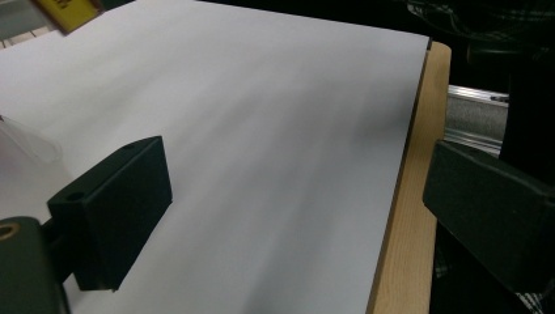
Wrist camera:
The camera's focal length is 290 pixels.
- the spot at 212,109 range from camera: 27.6 cm
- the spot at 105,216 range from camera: 6.4 cm
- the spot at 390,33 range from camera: 41.1 cm
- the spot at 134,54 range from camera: 36.3 cm
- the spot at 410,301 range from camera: 15.3 cm
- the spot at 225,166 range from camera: 22.0 cm
